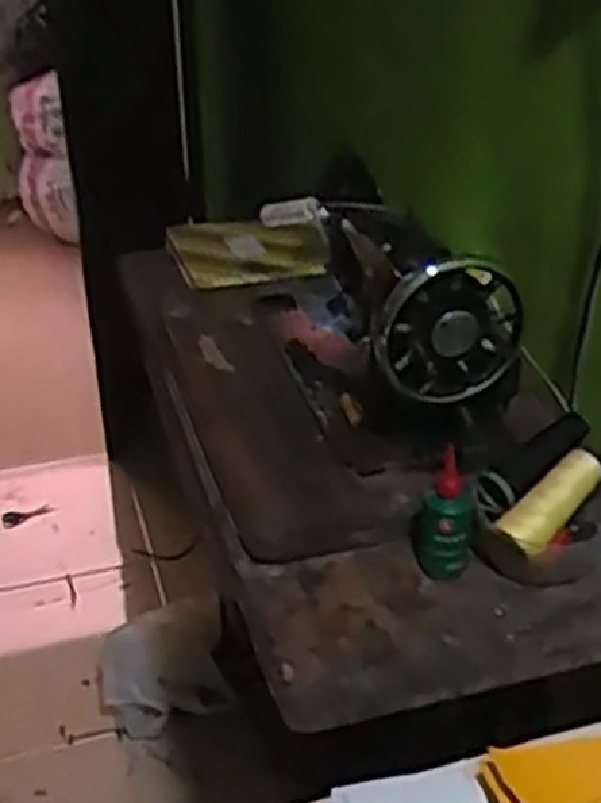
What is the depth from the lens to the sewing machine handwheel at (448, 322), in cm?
93.9
